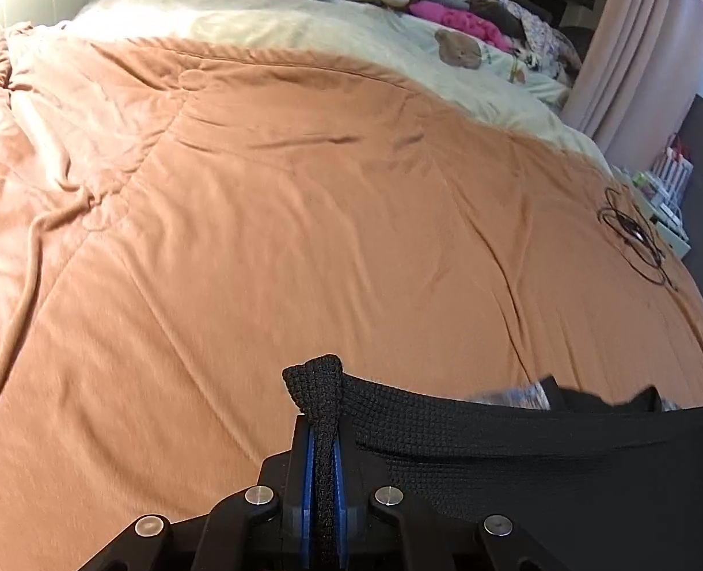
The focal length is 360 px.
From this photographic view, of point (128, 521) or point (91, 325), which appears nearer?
point (128, 521)

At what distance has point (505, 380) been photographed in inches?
9.99

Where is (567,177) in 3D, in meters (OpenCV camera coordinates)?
(0.447, -0.236, 0.613)

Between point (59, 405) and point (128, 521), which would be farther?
point (59, 405)

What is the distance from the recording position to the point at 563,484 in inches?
7.27

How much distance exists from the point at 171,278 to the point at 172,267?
12mm

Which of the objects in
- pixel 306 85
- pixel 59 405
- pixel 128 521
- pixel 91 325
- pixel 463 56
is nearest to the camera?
pixel 128 521

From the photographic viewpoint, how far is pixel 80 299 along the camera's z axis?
20.3 centimetres

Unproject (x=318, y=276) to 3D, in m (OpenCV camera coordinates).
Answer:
(-0.025, -0.007, 0.276)

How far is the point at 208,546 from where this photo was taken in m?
0.05

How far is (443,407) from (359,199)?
0.26m

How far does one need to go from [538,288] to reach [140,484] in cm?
38.8

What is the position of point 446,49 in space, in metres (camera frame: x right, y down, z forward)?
(0.369, -0.892, 1.078)

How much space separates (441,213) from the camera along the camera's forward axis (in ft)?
1.28

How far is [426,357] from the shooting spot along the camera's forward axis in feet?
0.82

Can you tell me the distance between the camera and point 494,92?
774 millimetres

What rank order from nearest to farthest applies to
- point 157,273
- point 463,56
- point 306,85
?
point 157,273 < point 306,85 < point 463,56

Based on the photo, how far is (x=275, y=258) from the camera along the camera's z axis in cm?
27.8

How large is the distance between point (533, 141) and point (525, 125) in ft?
0.24

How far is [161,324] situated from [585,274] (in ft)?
1.61

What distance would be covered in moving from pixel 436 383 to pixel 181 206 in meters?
0.26

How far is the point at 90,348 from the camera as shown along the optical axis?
181 millimetres

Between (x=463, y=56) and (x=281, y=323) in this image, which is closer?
(x=281, y=323)
